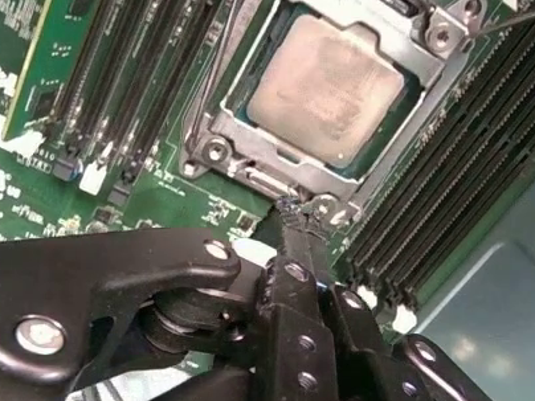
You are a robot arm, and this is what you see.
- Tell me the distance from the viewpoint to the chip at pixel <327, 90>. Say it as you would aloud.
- eighteen centimetres
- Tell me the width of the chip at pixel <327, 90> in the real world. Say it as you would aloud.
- four centimetres
